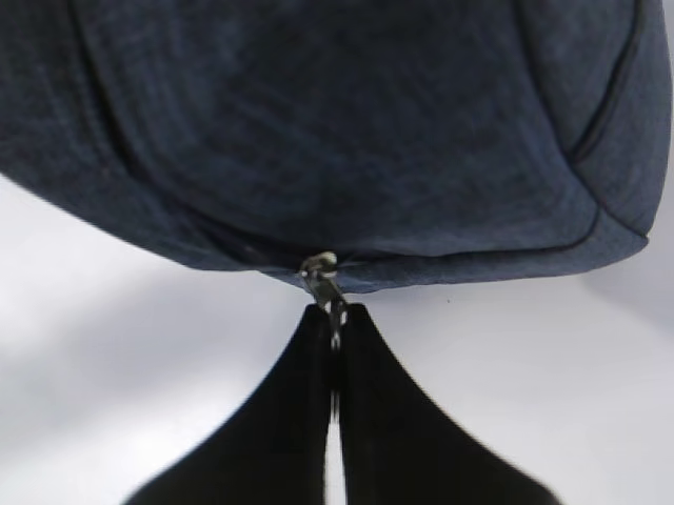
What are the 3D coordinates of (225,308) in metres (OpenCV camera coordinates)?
(-0.055, 0.037, 0.251)

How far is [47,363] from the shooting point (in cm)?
28.3

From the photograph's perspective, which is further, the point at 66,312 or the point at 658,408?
the point at 66,312

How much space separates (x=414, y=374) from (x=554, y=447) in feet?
0.188

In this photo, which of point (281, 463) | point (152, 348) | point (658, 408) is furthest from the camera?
point (152, 348)

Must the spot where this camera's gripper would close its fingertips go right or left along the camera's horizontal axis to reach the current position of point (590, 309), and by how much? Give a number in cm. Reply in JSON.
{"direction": "right", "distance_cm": 9.6}

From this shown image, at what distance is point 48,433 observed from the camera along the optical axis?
0.276m

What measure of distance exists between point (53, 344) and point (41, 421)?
4.1 centimetres

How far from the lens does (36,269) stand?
297 mm

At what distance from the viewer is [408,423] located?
7.3cm

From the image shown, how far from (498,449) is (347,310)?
12.4 centimetres

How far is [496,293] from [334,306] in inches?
4.54

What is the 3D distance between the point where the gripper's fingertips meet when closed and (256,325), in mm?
130

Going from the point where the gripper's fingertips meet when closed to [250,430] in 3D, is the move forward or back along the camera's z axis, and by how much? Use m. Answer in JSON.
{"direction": "back", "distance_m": 0.050}

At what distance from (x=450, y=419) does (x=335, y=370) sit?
1.36 inches

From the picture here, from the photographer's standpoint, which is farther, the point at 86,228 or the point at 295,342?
the point at 86,228

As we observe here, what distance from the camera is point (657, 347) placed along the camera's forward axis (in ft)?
0.614

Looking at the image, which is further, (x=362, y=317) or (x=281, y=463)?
(x=362, y=317)

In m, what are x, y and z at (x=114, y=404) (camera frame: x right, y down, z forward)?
(-0.114, 0.087, 0.265)

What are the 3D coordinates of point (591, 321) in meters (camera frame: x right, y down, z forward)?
(0.095, 0.033, 0.196)

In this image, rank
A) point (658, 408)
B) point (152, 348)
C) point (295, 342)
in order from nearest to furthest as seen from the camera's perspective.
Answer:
point (295, 342)
point (658, 408)
point (152, 348)

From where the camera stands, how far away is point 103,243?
11.14 inches

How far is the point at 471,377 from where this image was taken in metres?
0.208

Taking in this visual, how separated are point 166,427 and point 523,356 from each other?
16.9cm

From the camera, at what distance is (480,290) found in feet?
0.695

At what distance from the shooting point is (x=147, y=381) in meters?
0.260

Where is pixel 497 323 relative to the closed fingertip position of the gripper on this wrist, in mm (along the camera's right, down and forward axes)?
(64, 11, 87)
